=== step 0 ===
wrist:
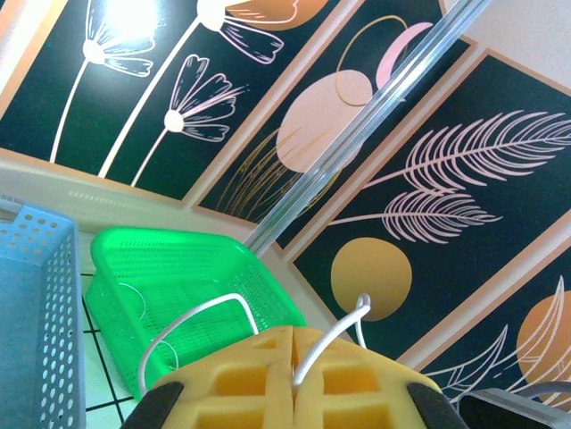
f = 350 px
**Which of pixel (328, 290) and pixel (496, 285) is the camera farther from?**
pixel (328, 290)

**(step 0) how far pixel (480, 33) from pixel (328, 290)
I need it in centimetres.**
62.7 cm

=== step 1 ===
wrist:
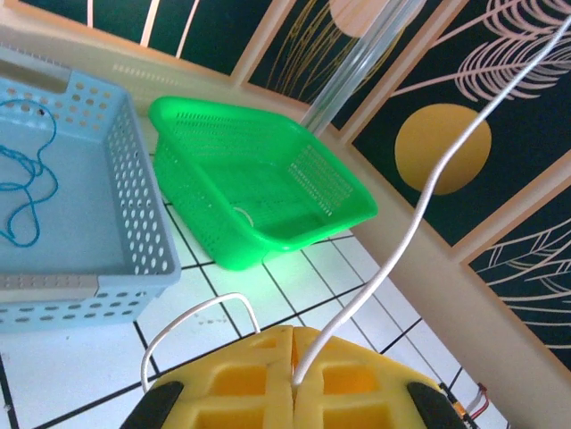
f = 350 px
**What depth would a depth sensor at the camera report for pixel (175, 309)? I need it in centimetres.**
35.6 cm

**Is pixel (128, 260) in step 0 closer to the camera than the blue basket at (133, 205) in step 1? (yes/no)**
no

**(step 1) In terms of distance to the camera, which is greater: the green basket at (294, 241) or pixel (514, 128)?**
pixel (514, 128)

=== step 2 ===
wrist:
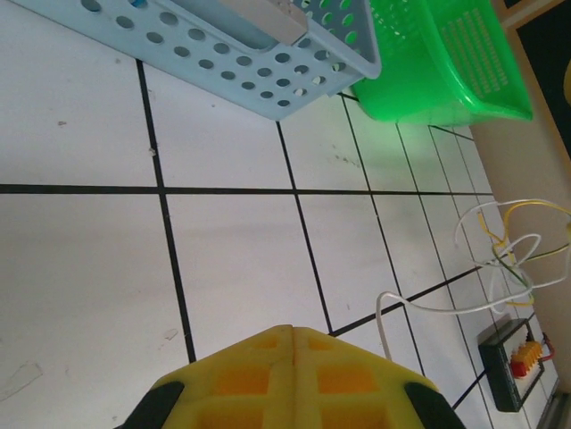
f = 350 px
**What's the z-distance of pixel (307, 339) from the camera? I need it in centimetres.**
8.3 cm

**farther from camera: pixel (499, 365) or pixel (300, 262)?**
pixel (499, 365)

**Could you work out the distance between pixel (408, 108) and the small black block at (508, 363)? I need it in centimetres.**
29.0 cm

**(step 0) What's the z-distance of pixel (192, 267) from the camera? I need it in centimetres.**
67.8 cm

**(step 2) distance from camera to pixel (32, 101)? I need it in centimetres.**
15.0 cm

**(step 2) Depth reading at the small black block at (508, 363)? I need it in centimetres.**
37.5 cm

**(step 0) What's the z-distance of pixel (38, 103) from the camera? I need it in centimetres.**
42.6 cm

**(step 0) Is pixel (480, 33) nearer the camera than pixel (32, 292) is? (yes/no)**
no

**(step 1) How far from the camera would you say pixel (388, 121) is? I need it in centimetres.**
74.7 cm

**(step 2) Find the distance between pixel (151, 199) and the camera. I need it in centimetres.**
17.5 cm

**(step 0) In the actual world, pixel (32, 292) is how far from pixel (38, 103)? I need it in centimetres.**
23.2 cm

